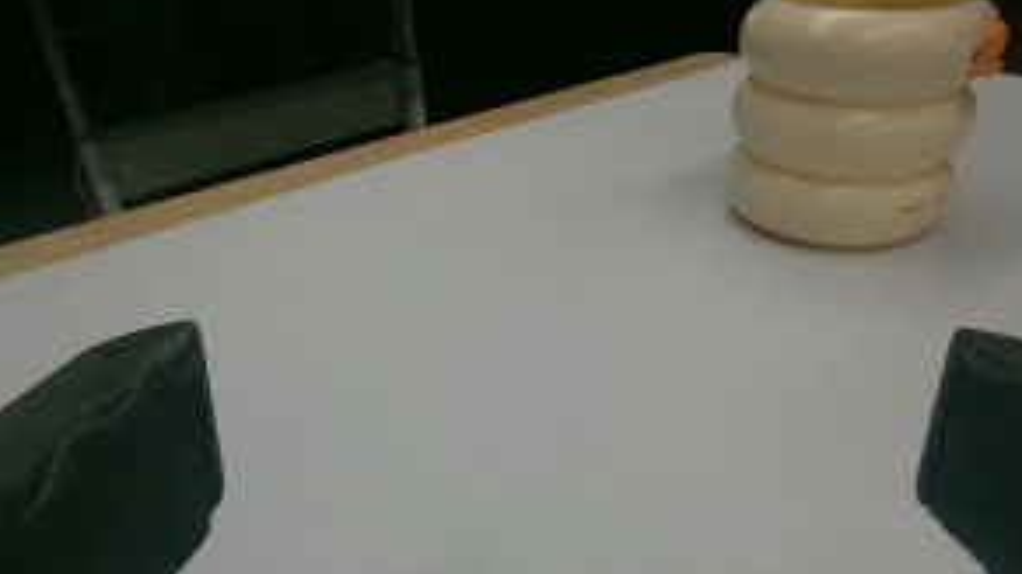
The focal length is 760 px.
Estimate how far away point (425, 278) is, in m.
0.35
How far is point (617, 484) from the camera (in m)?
0.23
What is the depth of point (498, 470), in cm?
23.8
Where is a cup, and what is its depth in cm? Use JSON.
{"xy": [866, 50], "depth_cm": 29.5}
